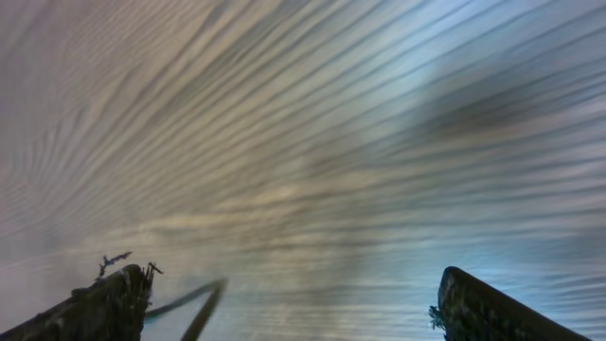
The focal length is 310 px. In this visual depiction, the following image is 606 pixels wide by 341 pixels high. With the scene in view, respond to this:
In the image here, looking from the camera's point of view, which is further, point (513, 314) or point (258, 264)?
point (258, 264)

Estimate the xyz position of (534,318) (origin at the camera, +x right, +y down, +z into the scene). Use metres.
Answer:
(0.048, 0.031, 0.062)

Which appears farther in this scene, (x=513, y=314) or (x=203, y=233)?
(x=203, y=233)

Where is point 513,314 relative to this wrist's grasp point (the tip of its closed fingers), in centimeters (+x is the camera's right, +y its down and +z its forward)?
(4.5, -0.4, -3.1)

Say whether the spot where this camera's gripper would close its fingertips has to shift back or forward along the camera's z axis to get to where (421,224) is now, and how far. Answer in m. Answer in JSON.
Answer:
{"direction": "forward", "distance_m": 0.066}

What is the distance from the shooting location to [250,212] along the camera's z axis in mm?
211

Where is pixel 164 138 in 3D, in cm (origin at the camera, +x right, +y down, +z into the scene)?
(-10.3, -2.3, 23.1)

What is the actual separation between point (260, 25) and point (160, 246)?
201mm

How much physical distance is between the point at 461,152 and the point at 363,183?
0.167 feet

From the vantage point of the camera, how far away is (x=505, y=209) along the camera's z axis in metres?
0.142

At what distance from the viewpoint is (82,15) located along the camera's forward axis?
23.9cm

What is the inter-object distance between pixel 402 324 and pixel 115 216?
0.858ft

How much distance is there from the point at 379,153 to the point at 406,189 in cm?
2.3

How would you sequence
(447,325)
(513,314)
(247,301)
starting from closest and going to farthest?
1. (513,314)
2. (447,325)
3. (247,301)

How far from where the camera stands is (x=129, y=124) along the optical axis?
24.6cm

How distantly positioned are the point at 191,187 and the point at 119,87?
9.9 cm

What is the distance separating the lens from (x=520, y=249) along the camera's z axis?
14.3 centimetres

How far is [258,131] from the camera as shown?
0.192m

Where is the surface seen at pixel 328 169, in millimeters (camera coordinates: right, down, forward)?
(16, 0, 177)

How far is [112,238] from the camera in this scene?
29.8 cm

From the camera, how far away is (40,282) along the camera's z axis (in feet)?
1.323

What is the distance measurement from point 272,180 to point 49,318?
141 mm

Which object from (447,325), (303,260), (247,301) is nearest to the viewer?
(447,325)

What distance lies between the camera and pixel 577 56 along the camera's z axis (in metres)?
0.118

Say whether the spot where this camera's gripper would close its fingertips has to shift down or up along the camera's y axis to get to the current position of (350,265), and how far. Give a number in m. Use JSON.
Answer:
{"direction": "down", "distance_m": 0.024}

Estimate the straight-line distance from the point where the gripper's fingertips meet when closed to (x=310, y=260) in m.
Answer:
0.106

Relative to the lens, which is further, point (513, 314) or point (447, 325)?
point (447, 325)
